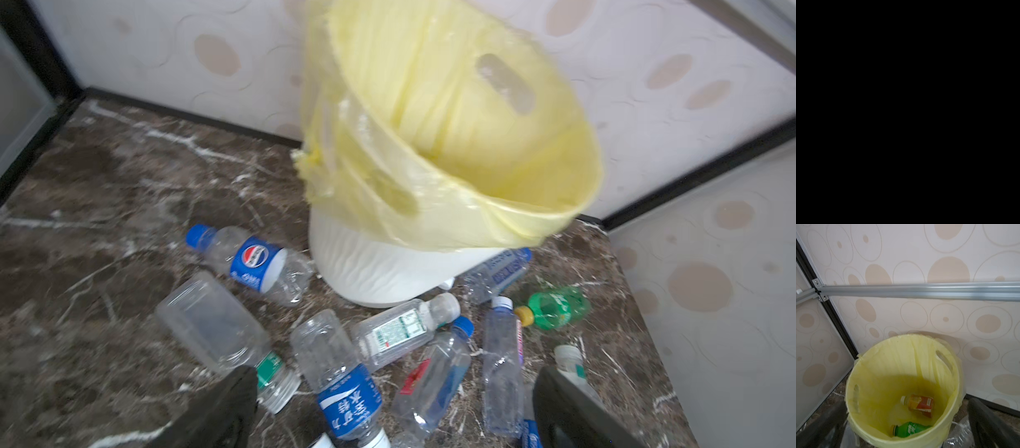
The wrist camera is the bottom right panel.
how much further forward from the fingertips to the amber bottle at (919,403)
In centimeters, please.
Estimated 24.7 cm.
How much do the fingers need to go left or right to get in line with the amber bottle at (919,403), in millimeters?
Best guess: 49 mm right.
